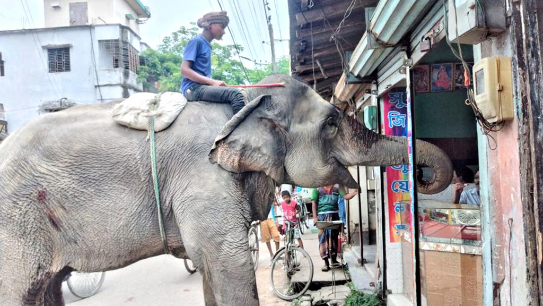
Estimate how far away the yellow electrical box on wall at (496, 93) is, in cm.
192.0
